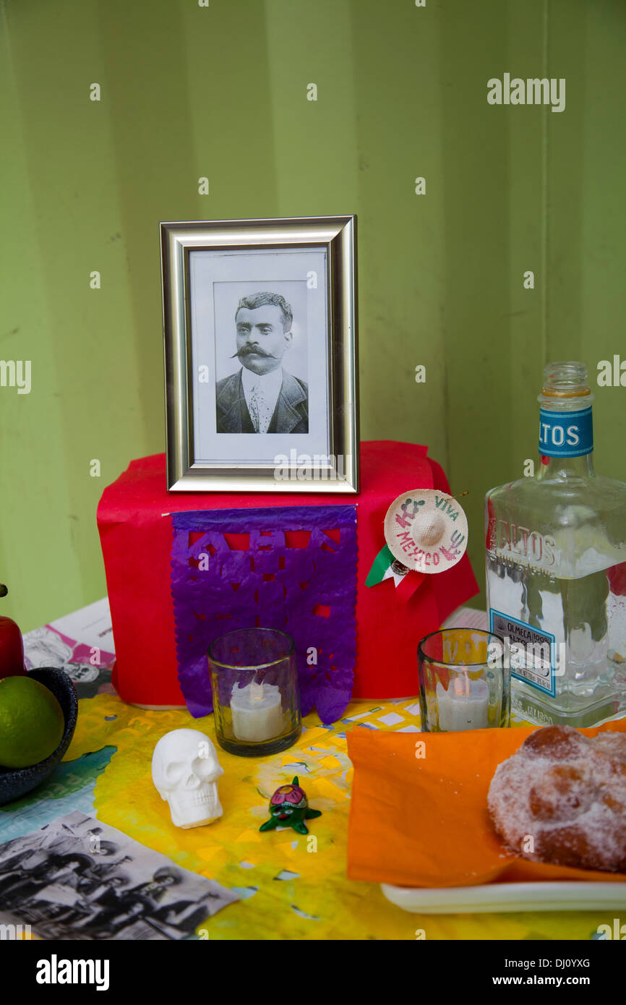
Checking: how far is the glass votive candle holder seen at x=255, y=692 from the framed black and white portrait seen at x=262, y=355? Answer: 23.4 centimeters
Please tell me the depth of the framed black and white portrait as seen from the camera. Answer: 88.8 centimeters
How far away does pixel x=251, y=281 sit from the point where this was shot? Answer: 88.2 centimeters
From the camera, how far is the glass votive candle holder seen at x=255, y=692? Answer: 83.6 centimeters
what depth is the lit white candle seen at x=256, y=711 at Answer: 83.3 centimeters
